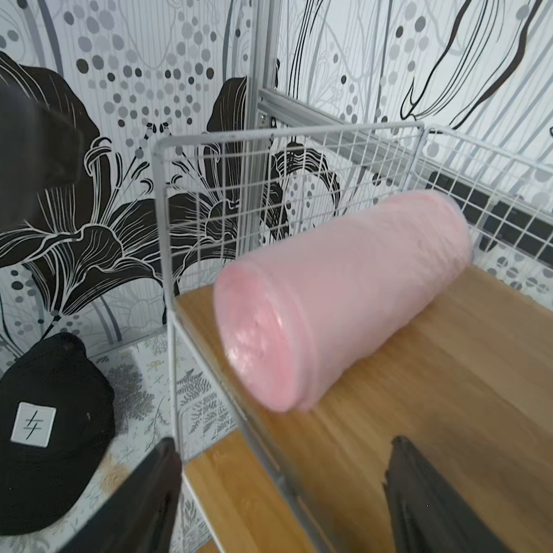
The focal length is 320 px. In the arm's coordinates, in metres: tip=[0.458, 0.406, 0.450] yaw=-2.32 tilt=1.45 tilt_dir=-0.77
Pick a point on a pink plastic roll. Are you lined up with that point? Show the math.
Pink plastic roll: pixel (314, 298)
Spot straight below the gripper: (280, 471)
Gap right in the image ~ 0.004 m
Gap up in the image ~ 0.028 m
Image right, in the arm's axes = (cos(yaw), sin(yaw)) = (cos(-2.32), sin(-2.32)) = (-0.681, -0.732)
Image up, in the arm's axes = (-sin(yaw), cos(yaw)) = (0.732, -0.681)
Move = gap right * image right + gap up * image up = 0.004 * (-0.681, -0.732) + 0.028 * (0.732, -0.681) = (0.018, -0.022) m
Target = tip + move = (0.458, 0.406) + (0.018, -0.022) = (0.476, 0.384) m
Distance to move = sqrt(0.018**2 + (-0.022)**2) = 0.028 m
Lined up (within 0.02 m)? 0.028 >= 0.02, so no
